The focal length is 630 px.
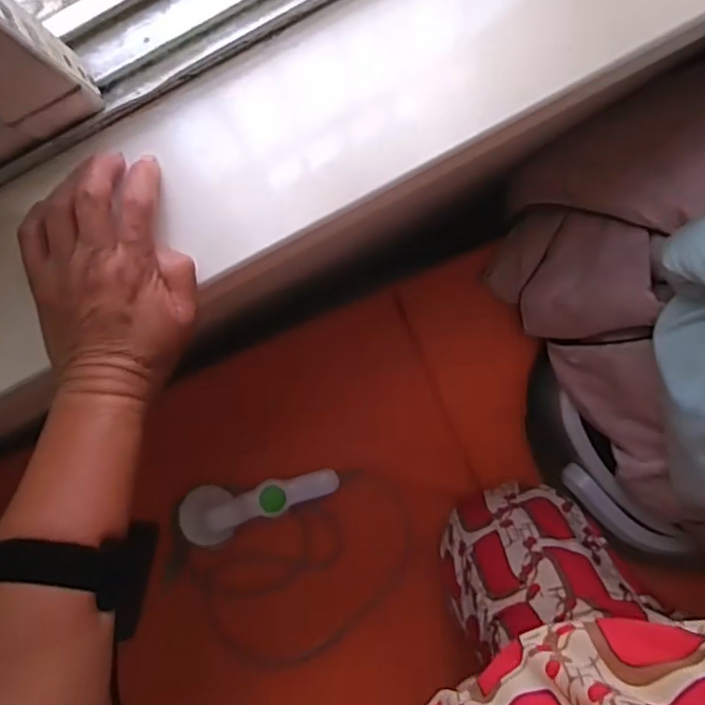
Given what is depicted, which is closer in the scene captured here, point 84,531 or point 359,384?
point 84,531

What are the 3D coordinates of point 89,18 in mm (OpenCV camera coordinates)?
(-159, -202, 384)

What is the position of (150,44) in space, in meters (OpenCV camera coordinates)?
(-0.123, -0.188, 0.386)

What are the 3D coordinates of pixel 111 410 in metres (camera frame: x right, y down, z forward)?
(-0.139, 0.034, 0.366)

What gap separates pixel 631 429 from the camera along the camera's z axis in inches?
27.85

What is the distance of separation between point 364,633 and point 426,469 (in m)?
0.240

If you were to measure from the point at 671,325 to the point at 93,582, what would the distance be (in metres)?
0.512

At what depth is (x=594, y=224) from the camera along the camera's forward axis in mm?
686

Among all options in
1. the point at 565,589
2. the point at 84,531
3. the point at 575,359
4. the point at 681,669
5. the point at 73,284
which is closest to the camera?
the point at 681,669

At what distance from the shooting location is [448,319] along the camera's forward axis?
762 millimetres

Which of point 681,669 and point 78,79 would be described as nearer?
point 681,669

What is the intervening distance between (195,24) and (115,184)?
111mm

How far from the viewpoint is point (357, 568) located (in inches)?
32.42

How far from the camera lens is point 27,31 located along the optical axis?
29.7 centimetres

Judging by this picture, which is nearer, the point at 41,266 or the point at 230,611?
the point at 41,266

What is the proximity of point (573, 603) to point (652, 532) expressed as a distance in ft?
1.006

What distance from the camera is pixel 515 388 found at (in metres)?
0.765

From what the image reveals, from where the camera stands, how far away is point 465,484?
779mm

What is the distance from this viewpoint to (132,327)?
0.370 metres

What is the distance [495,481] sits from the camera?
77.1 cm

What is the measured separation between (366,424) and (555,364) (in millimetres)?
245

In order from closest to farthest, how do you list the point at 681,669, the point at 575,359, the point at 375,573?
the point at 681,669 → the point at 575,359 → the point at 375,573

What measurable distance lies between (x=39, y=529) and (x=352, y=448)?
51.4 cm
